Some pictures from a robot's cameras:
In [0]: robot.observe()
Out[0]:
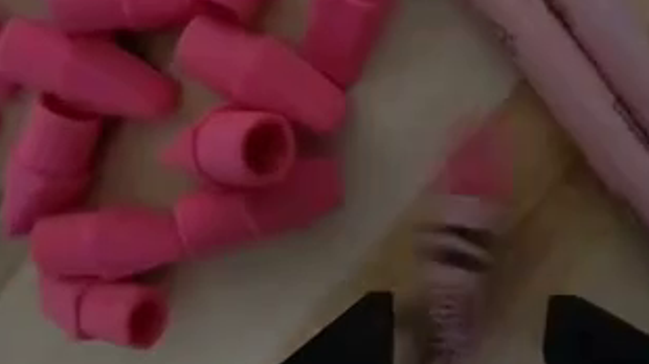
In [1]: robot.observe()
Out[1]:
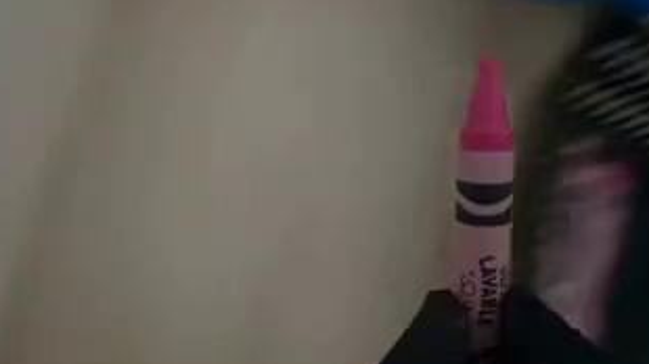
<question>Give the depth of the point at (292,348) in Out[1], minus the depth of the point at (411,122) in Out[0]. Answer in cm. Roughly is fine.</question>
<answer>11 cm</answer>
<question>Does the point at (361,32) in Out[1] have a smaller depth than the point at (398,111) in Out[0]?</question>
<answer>No</answer>
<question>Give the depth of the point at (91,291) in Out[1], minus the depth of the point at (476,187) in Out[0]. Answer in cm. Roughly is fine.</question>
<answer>10 cm</answer>
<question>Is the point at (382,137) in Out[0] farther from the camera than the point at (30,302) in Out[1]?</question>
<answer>No</answer>
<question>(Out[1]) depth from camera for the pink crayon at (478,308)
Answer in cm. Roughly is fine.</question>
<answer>9 cm</answer>
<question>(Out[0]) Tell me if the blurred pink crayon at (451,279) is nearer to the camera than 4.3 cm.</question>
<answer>No</answer>
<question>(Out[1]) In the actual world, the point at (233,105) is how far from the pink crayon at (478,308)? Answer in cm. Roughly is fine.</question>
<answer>15 cm</answer>
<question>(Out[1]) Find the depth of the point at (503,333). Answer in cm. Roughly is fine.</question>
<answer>9 cm</answer>
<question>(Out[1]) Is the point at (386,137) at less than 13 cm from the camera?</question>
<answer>No</answer>
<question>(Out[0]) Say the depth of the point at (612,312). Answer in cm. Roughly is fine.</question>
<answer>10 cm</answer>
